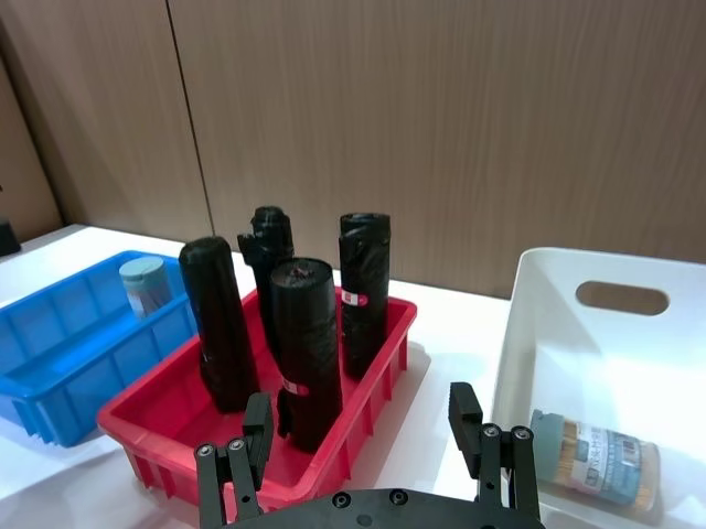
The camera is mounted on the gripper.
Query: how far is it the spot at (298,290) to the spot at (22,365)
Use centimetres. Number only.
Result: 38.5
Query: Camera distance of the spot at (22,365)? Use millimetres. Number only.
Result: 470
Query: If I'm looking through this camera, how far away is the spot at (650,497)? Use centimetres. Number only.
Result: 27.9
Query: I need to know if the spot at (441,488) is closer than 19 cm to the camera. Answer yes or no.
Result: no
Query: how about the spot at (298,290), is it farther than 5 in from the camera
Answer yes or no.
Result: yes
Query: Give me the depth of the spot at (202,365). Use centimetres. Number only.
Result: 38.5
